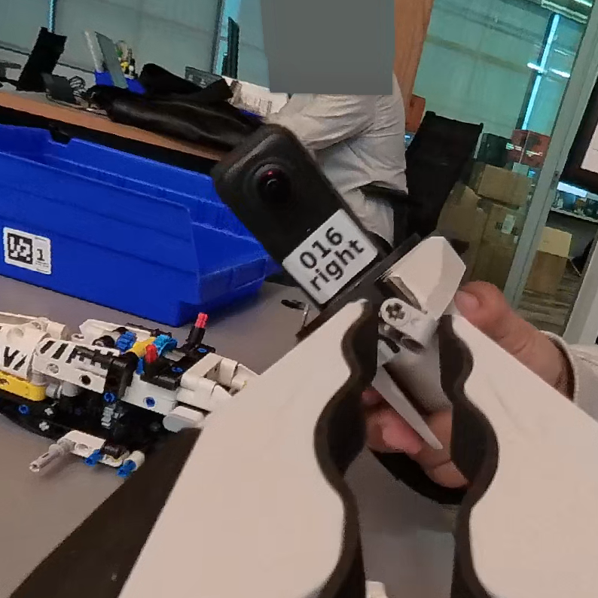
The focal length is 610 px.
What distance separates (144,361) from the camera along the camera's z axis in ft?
1.025

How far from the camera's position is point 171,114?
1747 mm

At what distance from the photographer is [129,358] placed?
0.310 metres

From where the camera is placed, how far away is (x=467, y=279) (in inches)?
181.84

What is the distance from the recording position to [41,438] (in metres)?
0.338

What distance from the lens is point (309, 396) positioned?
0.340 feet

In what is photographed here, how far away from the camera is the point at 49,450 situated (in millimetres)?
309

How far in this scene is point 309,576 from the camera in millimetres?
70
